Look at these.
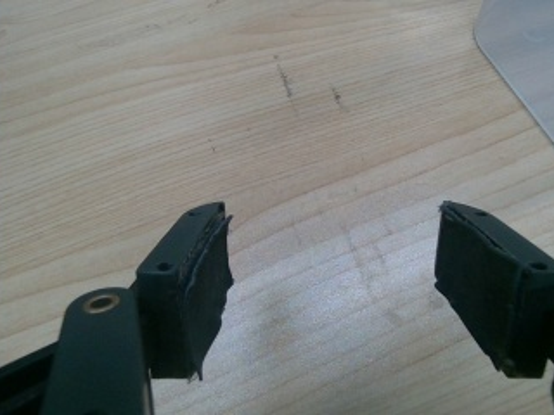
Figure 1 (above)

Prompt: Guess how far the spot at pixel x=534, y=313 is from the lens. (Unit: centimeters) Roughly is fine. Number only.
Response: 7

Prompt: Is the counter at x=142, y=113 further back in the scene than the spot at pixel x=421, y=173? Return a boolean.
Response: True

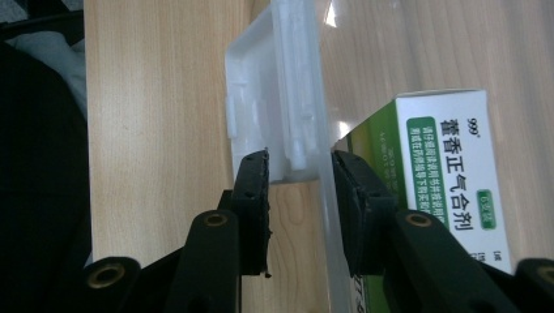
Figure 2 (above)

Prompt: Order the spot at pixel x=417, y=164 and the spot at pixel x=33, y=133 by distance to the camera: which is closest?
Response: spot at pixel x=417, y=164

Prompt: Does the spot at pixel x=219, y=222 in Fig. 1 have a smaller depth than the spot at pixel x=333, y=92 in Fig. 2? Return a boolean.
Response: True

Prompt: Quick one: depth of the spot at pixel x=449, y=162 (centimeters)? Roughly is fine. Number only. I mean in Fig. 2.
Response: 8

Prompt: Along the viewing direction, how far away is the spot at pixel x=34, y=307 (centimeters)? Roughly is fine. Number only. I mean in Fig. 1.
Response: 15

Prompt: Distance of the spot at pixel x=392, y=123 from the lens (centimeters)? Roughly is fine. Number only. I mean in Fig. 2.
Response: 9

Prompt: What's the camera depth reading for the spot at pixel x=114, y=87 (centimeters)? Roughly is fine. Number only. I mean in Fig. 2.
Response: 19

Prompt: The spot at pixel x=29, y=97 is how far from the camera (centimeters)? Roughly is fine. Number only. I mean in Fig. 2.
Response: 24

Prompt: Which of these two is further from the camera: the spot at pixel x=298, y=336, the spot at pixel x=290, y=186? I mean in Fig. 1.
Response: spot at pixel x=290, y=186

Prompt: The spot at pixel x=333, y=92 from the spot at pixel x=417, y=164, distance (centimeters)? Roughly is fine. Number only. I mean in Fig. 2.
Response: 11

